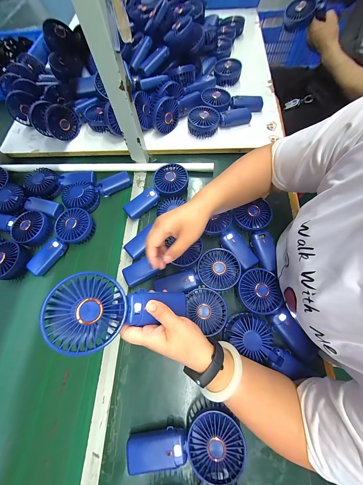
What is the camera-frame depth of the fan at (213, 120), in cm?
55.9
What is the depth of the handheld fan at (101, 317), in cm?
25.3
